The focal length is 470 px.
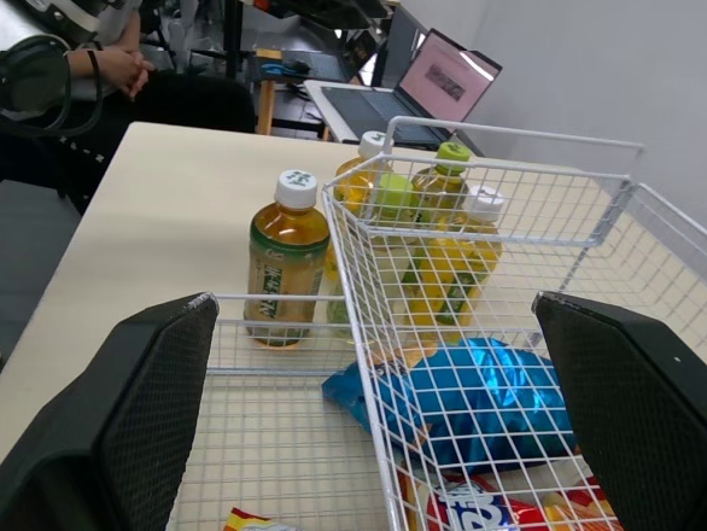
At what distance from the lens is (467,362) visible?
0.927 feet

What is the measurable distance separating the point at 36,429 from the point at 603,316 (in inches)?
3.34

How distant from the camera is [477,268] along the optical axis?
38.2 centimetres

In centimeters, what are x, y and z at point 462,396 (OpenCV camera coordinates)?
(6.3, 7.5, 27.2)

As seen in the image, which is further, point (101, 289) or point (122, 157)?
point (122, 157)

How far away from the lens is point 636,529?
72mm

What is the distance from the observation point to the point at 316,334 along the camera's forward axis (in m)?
0.412

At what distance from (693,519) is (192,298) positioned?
8.2cm

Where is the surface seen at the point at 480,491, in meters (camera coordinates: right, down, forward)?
(0.068, 0.120, 0.252)

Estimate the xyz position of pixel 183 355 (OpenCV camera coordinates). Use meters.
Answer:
(-0.029, 0.015, 0.080)

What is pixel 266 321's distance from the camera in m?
0.383

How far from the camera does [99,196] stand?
0.528m

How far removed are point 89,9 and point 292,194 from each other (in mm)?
201

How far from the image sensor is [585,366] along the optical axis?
8.4 cm

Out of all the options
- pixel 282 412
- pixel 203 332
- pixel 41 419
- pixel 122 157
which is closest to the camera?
pixel 41 419

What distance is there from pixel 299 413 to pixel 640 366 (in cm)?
31.0

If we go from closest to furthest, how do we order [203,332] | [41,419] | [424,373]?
[41,419] → [203,332] → [424,373]

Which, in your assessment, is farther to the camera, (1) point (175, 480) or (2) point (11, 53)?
(2) point (11, 53)

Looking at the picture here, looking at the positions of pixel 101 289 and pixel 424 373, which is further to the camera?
pixel 101 289

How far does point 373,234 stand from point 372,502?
17.6 centimetres

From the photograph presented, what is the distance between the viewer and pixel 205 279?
0.450 m

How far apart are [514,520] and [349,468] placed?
12.4 cm

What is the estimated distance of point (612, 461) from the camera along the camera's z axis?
0.252 feet
